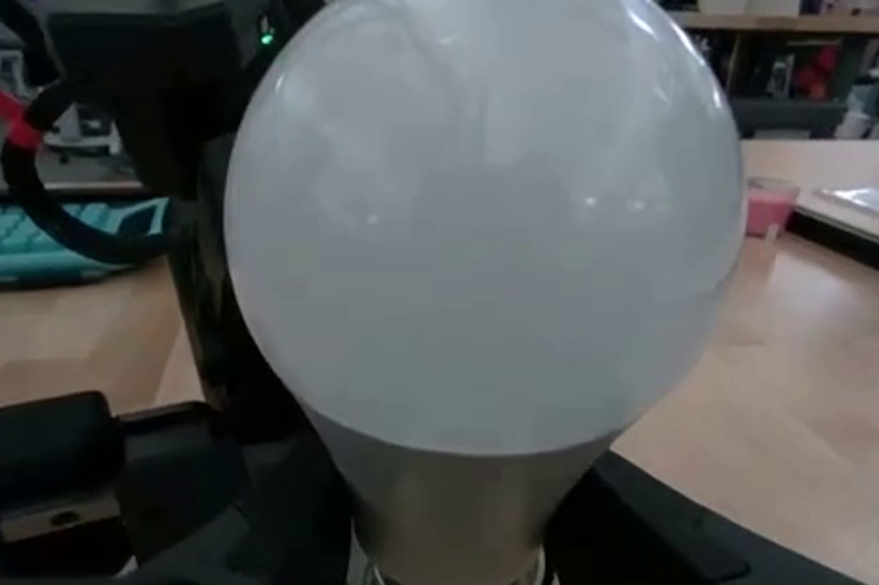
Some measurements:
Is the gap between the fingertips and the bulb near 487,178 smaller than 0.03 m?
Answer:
No.
